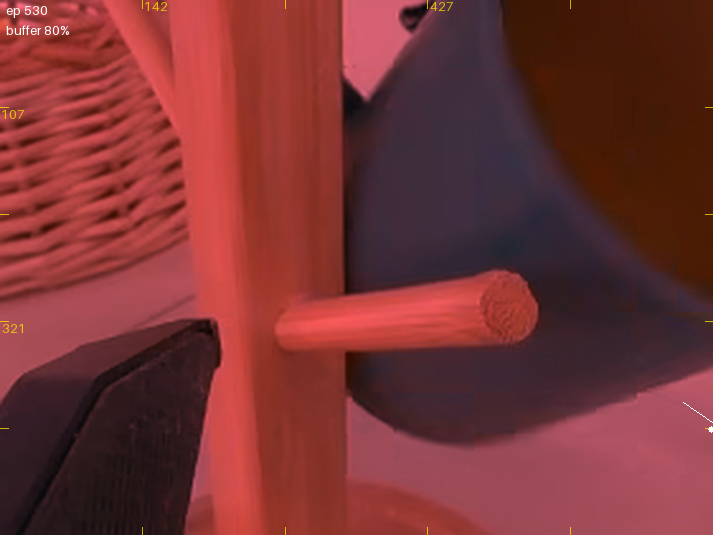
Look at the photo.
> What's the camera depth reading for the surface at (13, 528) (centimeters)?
Somewhere near 6.5 centimetres.
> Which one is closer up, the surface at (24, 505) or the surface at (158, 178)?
The surface at (24, 505) is nearer the lens.
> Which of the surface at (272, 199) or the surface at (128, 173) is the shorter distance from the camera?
The nearer one is the surface at (272, 199).
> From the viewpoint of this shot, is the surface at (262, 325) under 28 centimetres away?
yep
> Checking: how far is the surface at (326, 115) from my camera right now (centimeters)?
Depth: 16.4 centimetres.
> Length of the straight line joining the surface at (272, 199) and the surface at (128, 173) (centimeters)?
25.0 centimetres or so.
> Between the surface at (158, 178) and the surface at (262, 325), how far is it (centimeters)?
Looks like 25.5 centimetres.
